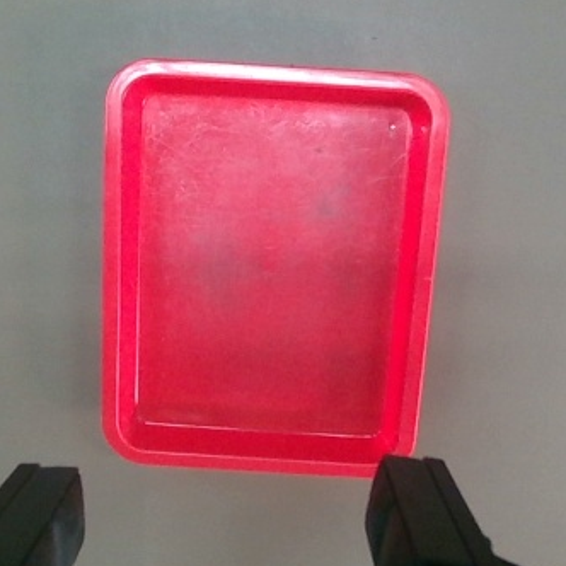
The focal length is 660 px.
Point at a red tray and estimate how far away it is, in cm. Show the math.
Pixel: (271, 212)
Edges: (258, 469), (280, 68)
Span in the image = sqrt((280 - 258)^2 + (469 - 68)^2) = 402 px
True span ≈ 33.1 cm
Depth = focal length * true span / span in the image = 660 * 33.1 / 402 = 54.3 cm
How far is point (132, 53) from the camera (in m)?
0.531
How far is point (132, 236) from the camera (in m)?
0.547
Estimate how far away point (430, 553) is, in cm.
14.3
